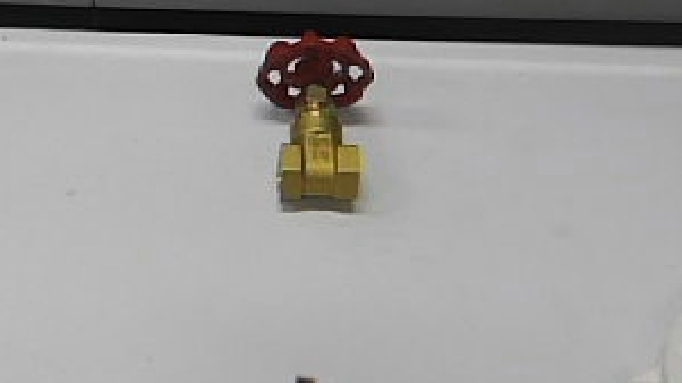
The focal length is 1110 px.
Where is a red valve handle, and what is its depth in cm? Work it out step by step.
Pixel: (311, 62)
Opposite edges: (258, 71), (369, 67)
Size in the image = sqrt((369 - 258)^2 + (71 - 67)^2) = 111 px
Physical size ≈ 5.0 cm
Depth = focal length * physical size / size in the image = 1110 * 5.0 / 111 = 50.0 cm
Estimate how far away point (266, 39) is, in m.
0.561
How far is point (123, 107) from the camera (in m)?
0.518
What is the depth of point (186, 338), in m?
0.428
